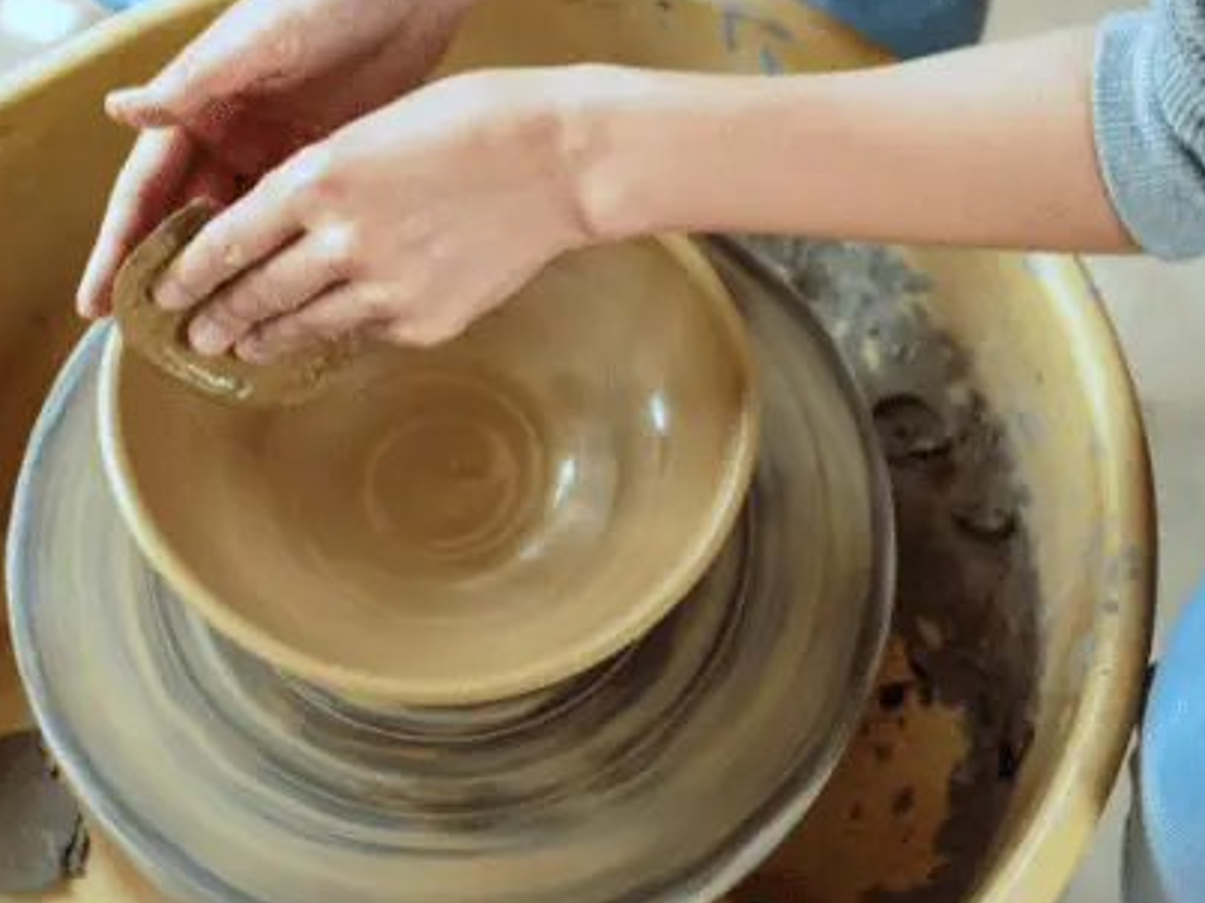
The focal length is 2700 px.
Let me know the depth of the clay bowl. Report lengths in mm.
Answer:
904
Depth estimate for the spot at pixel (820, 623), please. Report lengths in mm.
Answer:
871
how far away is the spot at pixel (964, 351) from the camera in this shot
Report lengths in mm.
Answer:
949
